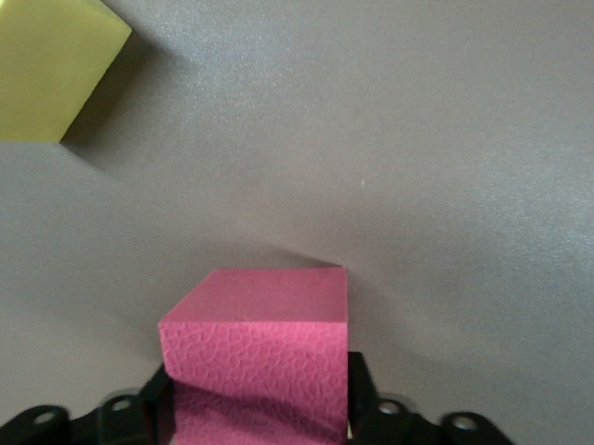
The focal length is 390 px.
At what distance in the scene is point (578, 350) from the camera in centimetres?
17.0

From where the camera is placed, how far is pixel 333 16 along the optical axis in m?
0.157

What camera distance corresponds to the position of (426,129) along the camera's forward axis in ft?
0.526

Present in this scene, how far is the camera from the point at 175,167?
6.87 inches

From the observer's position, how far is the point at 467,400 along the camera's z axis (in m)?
0.179

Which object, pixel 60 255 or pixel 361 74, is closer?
pixel 361 74

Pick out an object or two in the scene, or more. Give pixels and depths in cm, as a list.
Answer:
- red block (259, 370): 12.5 cm

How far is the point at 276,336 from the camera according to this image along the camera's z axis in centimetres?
12.2

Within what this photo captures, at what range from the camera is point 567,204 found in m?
0.160

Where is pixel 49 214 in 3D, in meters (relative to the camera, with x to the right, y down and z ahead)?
(-0.120, -0.004, 0.185)

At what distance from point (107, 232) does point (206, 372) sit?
94 millimetres

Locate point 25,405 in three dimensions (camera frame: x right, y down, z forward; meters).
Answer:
(-0.149, 0.101, 0.207)

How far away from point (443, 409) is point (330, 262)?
89 millimetres

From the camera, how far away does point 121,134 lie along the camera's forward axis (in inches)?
6.86

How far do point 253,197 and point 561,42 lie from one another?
5.31 inches

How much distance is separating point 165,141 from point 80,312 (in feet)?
0.321

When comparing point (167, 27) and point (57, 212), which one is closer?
point (167, 27)
